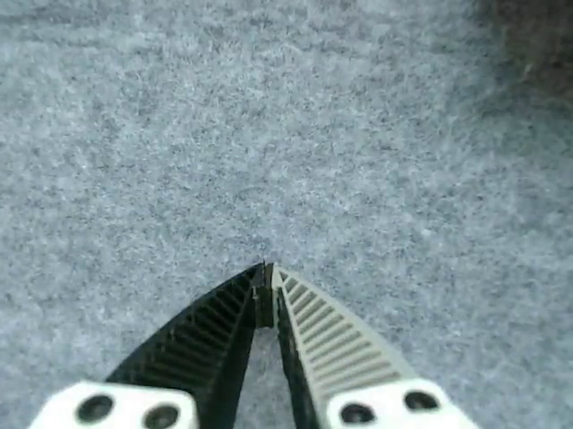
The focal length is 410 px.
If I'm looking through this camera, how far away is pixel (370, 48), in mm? 116mm, roughly.
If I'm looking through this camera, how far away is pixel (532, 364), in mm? 121mm, roughly.
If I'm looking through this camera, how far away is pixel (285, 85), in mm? 118mm, roughly.
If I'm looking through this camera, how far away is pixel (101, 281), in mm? 127mm, roughly.
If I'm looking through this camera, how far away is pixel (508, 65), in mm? 114mm, roughly.
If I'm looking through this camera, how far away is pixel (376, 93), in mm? 117mm, roughly.
